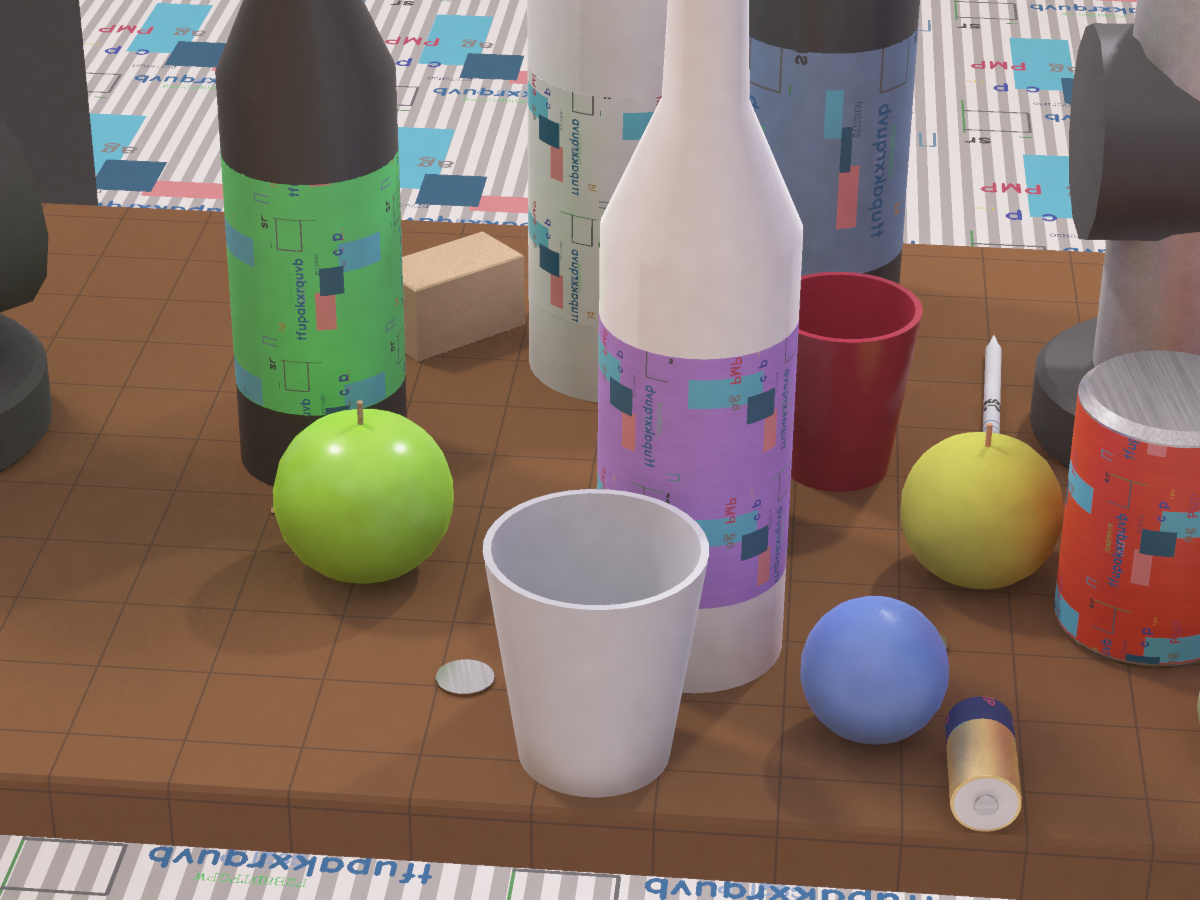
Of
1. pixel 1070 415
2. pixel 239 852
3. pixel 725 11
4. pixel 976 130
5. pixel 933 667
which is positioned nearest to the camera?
pixel 725 11

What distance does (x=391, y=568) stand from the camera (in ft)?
3.632

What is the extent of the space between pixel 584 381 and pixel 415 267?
0.106m

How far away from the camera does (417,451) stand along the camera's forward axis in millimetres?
1104

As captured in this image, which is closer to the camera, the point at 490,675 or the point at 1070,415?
the point at 490,675

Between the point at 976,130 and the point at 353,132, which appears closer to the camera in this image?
the point at 353,132

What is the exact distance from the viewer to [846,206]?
1.277 metres

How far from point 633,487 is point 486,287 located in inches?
12.00

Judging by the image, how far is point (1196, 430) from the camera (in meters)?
1.027

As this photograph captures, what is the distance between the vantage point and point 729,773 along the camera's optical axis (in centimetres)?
101.9

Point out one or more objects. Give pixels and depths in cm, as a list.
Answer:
- ball (874, 670): 100.1 cm

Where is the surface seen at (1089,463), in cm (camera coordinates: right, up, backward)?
(19.2, -0.5, -105.3)

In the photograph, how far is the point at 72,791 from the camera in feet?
3.329

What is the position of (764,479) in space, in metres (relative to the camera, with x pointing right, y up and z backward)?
(0.063, -0.011, -1.026)

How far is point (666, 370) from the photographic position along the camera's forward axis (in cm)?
99.4

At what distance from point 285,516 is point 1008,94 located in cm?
247.3

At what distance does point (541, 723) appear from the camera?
99.1 centimetres

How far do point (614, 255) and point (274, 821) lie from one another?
249mm
